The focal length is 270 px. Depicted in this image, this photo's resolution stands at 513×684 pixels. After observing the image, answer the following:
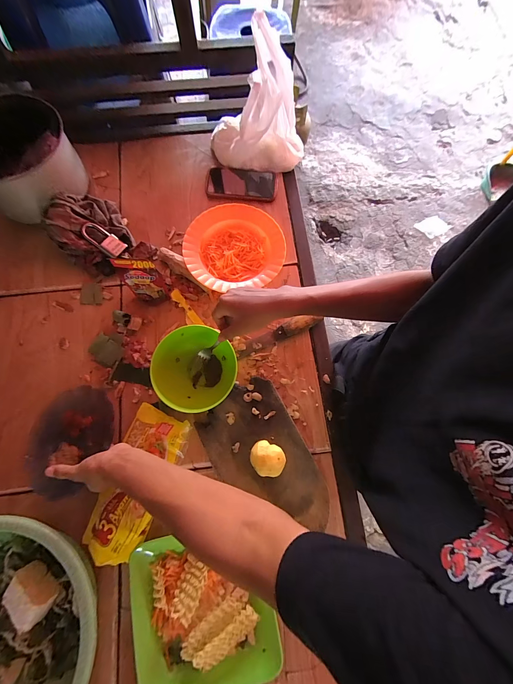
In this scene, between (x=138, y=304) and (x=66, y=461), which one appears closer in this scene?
(x=66, y=461)

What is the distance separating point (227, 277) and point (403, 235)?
1.577 meters

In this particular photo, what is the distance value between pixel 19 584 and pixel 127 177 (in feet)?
2.715

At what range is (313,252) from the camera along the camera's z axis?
5.312ft

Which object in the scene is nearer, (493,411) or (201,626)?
(493,411)

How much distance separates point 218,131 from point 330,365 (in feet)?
2.001

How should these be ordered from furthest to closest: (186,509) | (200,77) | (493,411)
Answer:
(200,77), (186,509), (493,411)

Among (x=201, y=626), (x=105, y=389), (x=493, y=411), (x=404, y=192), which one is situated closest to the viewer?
(x=493, y=411)

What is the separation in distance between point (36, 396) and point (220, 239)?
505mm

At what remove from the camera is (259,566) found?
0.714ft

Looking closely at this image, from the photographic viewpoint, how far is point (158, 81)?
59.8 cm

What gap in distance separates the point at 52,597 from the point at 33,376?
0.377m

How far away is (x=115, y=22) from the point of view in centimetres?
63.0

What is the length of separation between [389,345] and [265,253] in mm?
355

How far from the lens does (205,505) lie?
28.9cm

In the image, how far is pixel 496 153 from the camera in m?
1.930

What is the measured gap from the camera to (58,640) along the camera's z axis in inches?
16.80

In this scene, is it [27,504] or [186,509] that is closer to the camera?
[186,509]

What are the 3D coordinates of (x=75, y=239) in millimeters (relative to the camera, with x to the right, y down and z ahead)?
(-380, -215, 575)

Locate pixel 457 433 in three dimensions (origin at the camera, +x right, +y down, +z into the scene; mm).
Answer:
(156, 71, 210)

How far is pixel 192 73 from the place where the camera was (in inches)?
23.31

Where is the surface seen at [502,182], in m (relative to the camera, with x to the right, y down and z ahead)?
(1.612, -1.043, 1.746)

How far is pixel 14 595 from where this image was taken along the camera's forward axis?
16.59 inches
